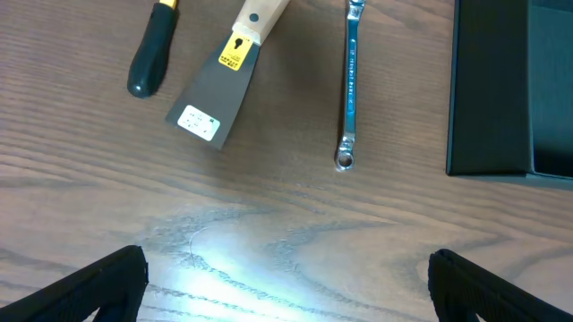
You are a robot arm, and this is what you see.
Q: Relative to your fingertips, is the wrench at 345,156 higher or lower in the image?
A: higher
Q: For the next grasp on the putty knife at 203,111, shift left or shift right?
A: left
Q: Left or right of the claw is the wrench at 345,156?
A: right
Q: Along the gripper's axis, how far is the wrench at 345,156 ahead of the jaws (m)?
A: 0.15 metres
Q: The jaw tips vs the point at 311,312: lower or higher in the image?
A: higher
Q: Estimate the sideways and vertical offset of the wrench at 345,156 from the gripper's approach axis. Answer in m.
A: 0.05 metres right / 0.03 metres down
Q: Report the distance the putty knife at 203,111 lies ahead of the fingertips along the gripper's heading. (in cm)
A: 16 centimetres
